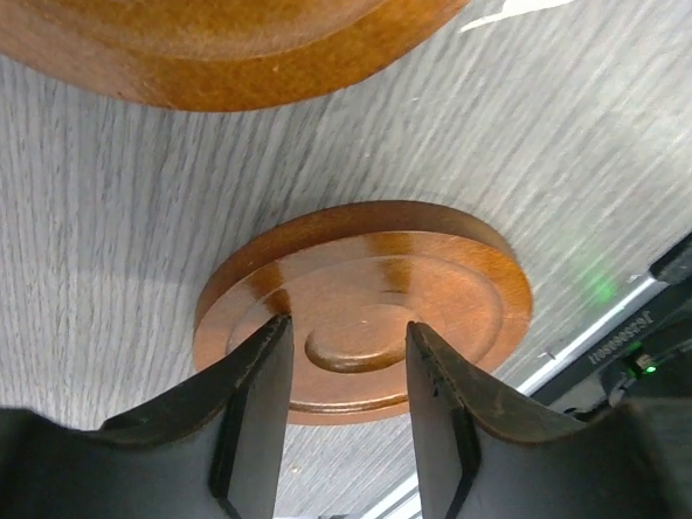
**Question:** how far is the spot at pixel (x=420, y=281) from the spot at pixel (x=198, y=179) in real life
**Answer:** Roughly 6.7 centimetres.

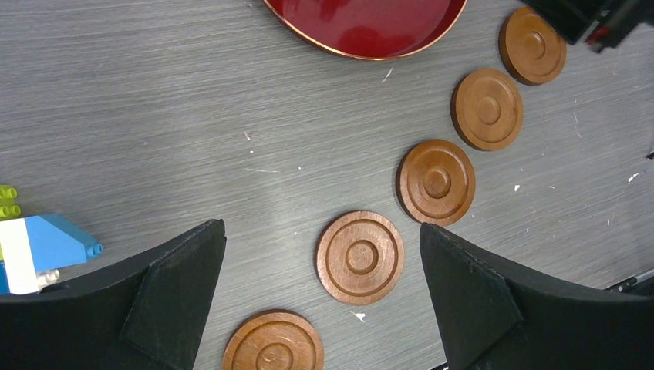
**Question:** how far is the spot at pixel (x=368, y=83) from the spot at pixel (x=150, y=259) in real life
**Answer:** Roughly 35.5 centimetres.

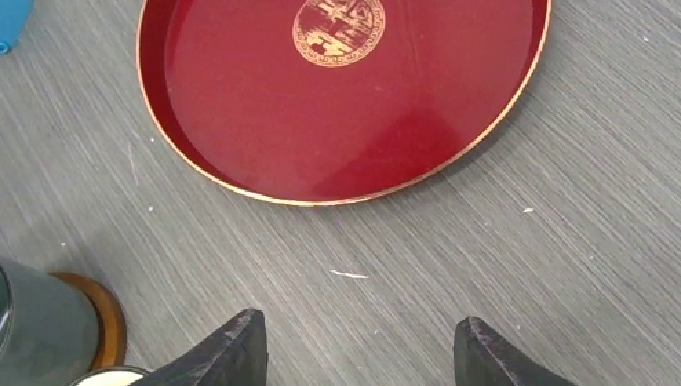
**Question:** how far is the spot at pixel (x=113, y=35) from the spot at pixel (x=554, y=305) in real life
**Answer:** Roughly 40.6 centimetres.

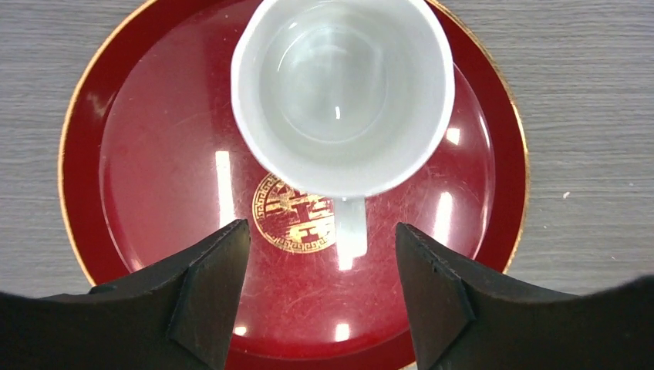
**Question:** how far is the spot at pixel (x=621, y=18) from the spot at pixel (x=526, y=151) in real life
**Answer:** Roughly 10.5 centimetres.

